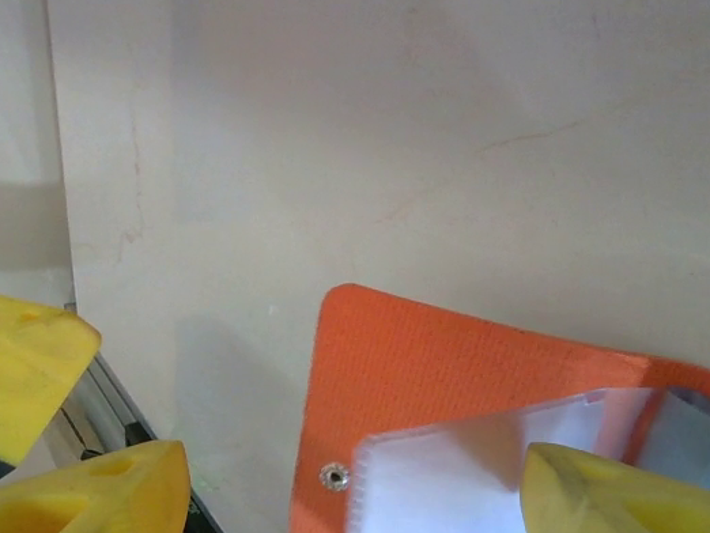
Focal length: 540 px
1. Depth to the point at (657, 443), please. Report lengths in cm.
Close to 10.6 centimeters.
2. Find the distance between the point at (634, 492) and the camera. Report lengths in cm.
Approximately 7.2 centimeters.
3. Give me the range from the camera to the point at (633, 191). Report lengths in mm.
Roughly 109 millimeters from the viewpoint.
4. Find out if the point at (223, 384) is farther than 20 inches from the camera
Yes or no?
No
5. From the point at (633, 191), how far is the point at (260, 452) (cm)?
That's roughly 21.2 centimeters.
